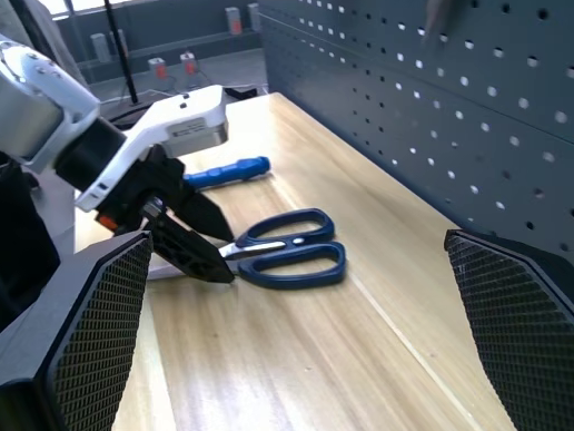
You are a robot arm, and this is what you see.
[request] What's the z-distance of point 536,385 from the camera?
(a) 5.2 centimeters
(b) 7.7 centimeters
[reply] b
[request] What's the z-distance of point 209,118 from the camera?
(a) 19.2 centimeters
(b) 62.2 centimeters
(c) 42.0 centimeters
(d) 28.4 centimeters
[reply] d
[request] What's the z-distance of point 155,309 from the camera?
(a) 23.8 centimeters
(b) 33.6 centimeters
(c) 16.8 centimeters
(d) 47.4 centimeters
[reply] b
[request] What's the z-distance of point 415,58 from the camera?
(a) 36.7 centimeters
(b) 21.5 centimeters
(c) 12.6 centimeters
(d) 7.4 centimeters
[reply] a
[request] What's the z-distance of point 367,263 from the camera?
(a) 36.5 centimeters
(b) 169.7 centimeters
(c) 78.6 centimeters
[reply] a
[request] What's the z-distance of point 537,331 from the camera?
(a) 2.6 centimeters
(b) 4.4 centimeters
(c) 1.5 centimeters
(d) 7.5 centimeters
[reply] d
